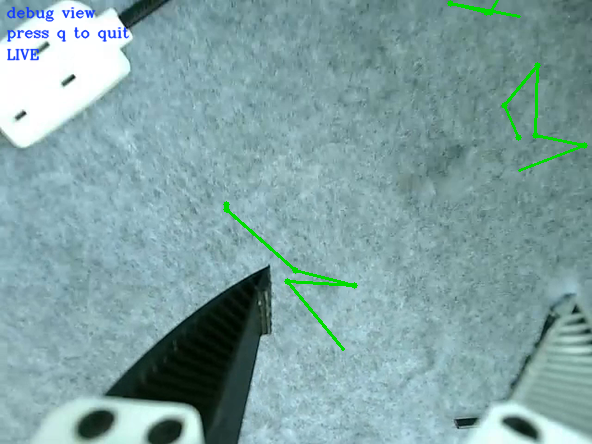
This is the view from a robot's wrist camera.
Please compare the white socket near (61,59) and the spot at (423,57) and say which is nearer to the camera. white socket near (61,59)
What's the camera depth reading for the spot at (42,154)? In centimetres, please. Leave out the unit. 16.9
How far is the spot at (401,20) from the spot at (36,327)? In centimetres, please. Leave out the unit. 21.0
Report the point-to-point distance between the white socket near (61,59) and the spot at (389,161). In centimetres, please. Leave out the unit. 13.3
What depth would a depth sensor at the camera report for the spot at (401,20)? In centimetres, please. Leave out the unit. 16.9
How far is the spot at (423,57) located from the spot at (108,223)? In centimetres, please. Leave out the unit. 15.1
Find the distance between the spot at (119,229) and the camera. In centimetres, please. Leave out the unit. 18.4
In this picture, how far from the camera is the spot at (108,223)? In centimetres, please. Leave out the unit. 18.2
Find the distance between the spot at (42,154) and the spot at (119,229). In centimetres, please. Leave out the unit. 4.2
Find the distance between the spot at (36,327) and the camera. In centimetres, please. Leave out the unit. 19.5
